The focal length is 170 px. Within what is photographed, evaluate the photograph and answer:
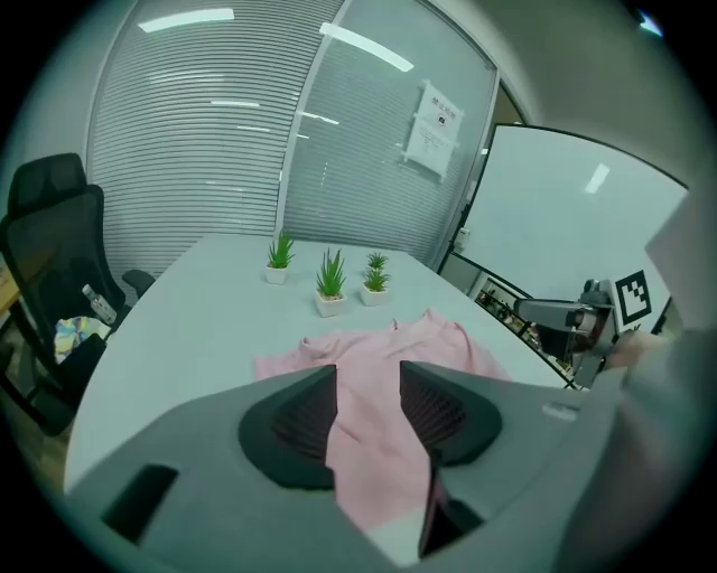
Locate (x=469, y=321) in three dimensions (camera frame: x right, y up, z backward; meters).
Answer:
(0.329, -0.116, -0.466)

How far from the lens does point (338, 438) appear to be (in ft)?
0.51

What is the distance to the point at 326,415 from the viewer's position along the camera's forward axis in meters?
0.10

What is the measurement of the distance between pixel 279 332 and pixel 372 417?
203 mm

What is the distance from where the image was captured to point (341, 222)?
81.2 centimetres

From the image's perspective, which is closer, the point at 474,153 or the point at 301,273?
the point at 301,273

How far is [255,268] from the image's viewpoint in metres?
0.43

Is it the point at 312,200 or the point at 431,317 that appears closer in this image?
the point at 431,317

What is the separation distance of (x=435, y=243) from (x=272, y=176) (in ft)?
3.56

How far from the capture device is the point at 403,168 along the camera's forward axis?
0.78m

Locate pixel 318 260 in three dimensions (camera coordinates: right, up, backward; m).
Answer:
(-0.157, 0.085, -0.580)

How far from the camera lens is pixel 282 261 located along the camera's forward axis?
0.38 m

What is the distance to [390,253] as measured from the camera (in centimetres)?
87.1

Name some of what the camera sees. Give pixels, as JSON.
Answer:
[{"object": "shirt", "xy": [387, 353]}]

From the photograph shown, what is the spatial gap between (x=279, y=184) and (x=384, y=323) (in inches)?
27.07

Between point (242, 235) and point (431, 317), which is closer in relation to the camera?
point (431, 317)

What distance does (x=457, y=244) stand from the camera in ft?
3.08

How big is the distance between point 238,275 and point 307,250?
301 mm
